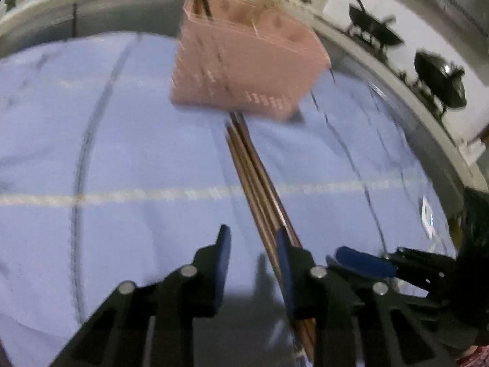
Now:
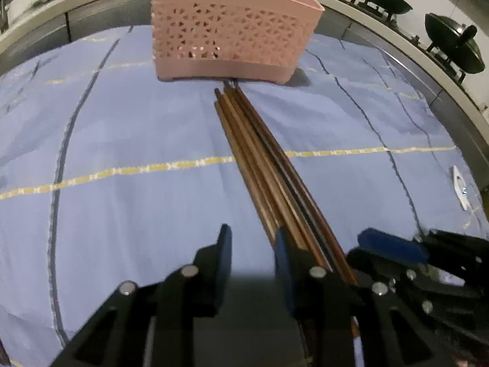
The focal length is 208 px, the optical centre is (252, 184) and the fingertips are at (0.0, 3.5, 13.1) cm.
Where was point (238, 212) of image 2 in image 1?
[244, 234]
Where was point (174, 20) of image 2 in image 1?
[197, 52]
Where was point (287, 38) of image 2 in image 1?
[290, 80]
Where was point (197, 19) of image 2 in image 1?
[217, 54]
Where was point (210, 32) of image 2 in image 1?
[227, 68]
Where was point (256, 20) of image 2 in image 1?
[267, 61]
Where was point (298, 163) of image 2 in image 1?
[290, 194]
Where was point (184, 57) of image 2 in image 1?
[201, 89]
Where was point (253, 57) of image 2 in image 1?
[259, 95]
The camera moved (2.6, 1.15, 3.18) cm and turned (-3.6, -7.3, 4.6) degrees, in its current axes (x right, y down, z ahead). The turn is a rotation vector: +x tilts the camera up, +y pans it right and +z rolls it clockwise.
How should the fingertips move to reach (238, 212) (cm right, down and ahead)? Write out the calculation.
In image 1: (244, 234)
Lens distortion: small
Without the rotation = (244, 234) rotated by (3.6, 7.3, -4.6) degrees = (274, 220)
Disparity in x = 274 - 238 = 36 px
Pixels from centre = 274 - 252 = 22 px
Depth = (focal length * move right - pixels from centre * move ahead) / disparity = (208 * 2.6 - 22 * 3.18) / 36 = (540.8 - 69.96) / 36 = 470.84 / 36 = 13.1 cm
Right of the camera = (x - centre x) * depth / focal length = (238 - 252) * 13.1 / 208 = -0.9 cm
Down from the camera = (y - centre y) * depth / focal length = (212 - 184) * 13.1 / 208 = 1.8 cm
Offset = (right, down, depth) - fingertips = (-0.9, 1.8, 13.1) - (0.0, 3.5, 13.1) = (-0.9, -1.7, 0.0) cm
If I closed now, would that point be between the fingertips? maybe
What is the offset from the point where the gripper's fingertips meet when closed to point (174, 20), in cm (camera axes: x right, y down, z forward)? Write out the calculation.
In image 1: (197, 52)
Lens distortion: too large to triangulate
Depth by eye ≈ 12.7 cm
Right of the camera ≈ -6.6 cm
Down from the camera ≈ -14.0 cm
Offset = (right, down, depth) - fingertips = (-6.6, -14.0, 12.7) - (0.0, 3.5, 13.1) = (-6.6, -17.5, -0.4) cm
If I closed now, would that point be between the fingertips? no
